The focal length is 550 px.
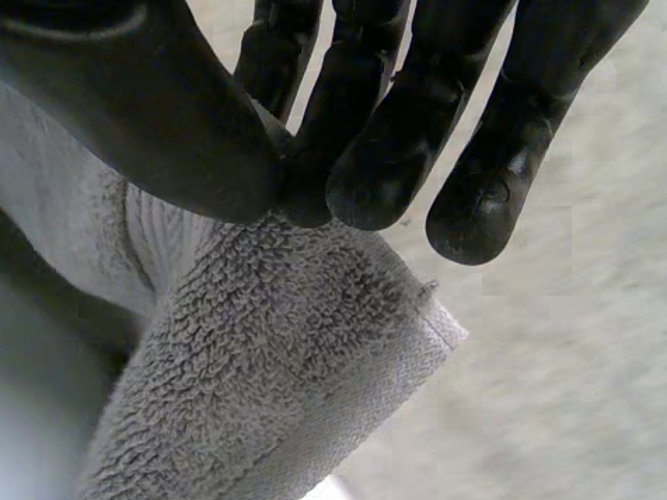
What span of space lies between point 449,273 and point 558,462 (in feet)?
0.70

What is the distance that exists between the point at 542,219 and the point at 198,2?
51.4 centimetres

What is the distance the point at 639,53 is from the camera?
1.830 feet

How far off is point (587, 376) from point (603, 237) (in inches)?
5.35

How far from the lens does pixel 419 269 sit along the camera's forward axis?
60.4cm

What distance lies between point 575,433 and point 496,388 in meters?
0.08

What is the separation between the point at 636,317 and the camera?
0.54 m

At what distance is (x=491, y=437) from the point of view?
569 mm

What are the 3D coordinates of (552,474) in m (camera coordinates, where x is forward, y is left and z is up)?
(0.548, -0.216, -0.221)

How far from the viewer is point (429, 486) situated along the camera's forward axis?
1.916 ft

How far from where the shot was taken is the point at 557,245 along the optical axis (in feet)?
1.86

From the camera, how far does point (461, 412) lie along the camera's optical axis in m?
0.58

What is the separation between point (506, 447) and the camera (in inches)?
22.18

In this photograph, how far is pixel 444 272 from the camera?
1.959ft

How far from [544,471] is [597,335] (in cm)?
14.4

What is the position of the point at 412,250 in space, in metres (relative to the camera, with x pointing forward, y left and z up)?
(0.609, -0.085, 0.000)

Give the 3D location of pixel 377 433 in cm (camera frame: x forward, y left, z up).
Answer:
(60.6, -4.8, -20.3)

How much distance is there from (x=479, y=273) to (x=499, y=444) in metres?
0.17
